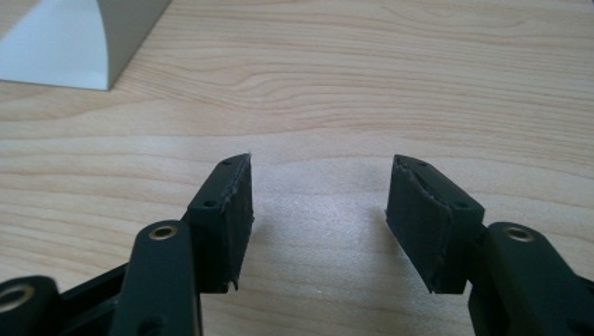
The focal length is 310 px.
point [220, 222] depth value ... 7 centimeters
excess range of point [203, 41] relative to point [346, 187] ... 5 centimeters
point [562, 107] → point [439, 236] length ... 12 centimeters
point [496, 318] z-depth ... 6 centimeters
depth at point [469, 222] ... 7 centimeters
